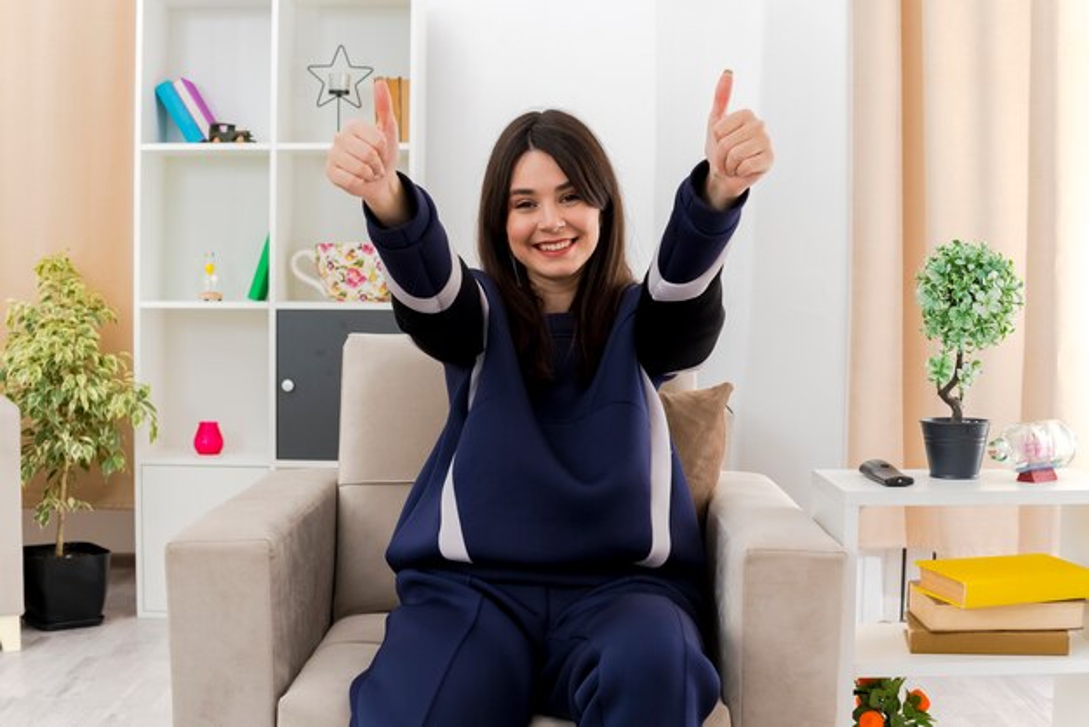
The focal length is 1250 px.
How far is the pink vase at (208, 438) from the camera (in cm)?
327.0
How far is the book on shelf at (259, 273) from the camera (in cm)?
322.3
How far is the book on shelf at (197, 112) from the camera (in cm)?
327.9
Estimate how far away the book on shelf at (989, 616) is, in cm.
183.9
